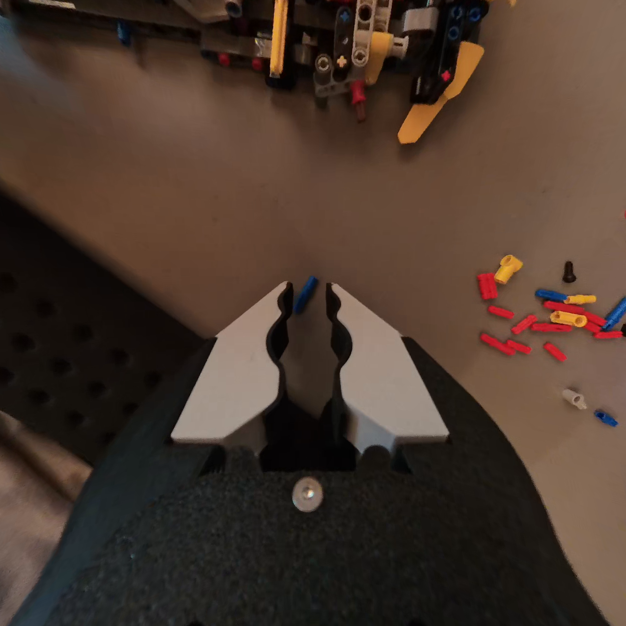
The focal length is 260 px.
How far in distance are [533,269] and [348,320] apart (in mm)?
137

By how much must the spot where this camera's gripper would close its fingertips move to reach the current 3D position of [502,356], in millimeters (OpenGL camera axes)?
(124, -43, -18)

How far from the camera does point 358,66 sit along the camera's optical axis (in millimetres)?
114

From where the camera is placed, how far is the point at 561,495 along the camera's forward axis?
191 millimetres

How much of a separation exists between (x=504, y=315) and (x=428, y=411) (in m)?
0.129

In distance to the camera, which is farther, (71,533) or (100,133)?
(100,133)

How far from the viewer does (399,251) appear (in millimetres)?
156

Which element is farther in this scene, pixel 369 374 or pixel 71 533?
pixel 369 374

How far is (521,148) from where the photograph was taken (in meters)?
0.147

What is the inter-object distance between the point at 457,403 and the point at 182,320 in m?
0.150

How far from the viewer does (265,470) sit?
0.523ft

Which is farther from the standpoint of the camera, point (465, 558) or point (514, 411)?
point (514, 411)

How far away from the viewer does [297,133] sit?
0.469 ft

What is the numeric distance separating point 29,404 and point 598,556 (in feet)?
1.332

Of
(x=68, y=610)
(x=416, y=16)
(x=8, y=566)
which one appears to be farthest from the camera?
(x=8, y=566)

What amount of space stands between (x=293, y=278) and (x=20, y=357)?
0.498 feet

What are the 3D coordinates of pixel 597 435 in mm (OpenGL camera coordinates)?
(198, -85, -183)

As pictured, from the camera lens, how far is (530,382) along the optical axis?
174mm

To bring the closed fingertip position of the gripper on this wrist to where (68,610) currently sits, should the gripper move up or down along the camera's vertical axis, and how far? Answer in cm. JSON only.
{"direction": "down", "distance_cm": 5.8}

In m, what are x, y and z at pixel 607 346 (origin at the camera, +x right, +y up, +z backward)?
(0.191, -0.021, -0.170)

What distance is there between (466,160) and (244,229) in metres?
0.132

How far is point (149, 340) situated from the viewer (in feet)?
0.472

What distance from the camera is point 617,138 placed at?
147 mm

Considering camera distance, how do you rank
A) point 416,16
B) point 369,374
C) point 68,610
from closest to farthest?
1. point 68,610
2. point 369,374
3. point 416,16

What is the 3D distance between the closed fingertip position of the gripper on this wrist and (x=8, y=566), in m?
0.255

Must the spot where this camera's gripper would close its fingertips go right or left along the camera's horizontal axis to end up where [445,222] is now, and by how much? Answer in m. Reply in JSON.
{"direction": "right", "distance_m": 0.078}

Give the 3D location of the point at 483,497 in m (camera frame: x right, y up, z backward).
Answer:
(0.034, -0.037, -0.052)
